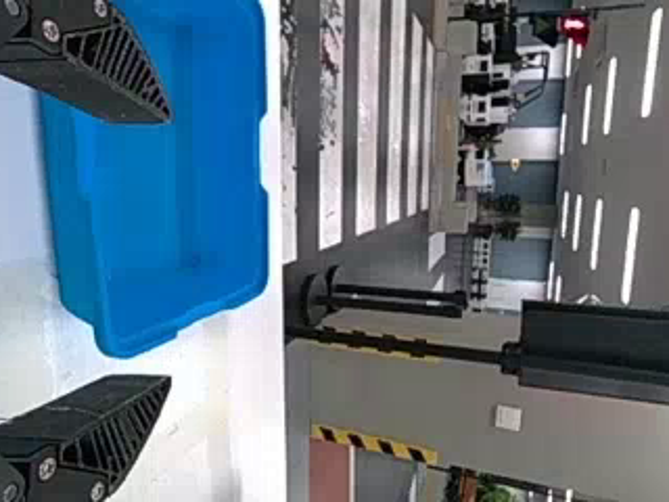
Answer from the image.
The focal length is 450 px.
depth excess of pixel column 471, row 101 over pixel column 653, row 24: 3.57 meters
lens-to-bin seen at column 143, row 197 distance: 0.46 meters
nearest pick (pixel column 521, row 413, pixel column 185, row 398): Pixel column 185, row 398
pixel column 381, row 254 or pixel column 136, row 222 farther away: Pixel column 381, row 254
